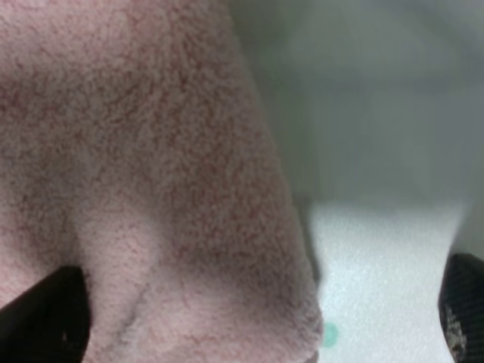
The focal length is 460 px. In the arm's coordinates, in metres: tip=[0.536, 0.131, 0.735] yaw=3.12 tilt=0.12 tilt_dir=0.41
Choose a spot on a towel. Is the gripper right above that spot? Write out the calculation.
Towel: at (152, 174)
Spot straight below the gripper: (258, 296)
Error right in the picture ≈ -0.025 m
Error up in the picture ≈ 0.036 m
Picture right, in the arm's axes = (cos(yaw), sin(yaw)) = (cos(3.12), sin(3.12)) = (-1.000, 0.022)
Picture up, in the arm's axes = (-sin(yaw), cos(yaw)) = (-0.022, -1.000)
Move = error right · picture right + error up · picture up = -0.025 · (-1.000, 0.022) + 0.036 · (-0.022, -1.000) = (0.024, -0.037) m
Target = tip + move = (0.536, 0.131) + (0.024, -0.037) = (0.560, 0.094) m
Length of the move = √(0.024² + (-0.037)²) = 0.044 m
Lined up (within 0.02 m)? 0.044 ≥ 0.02, so no
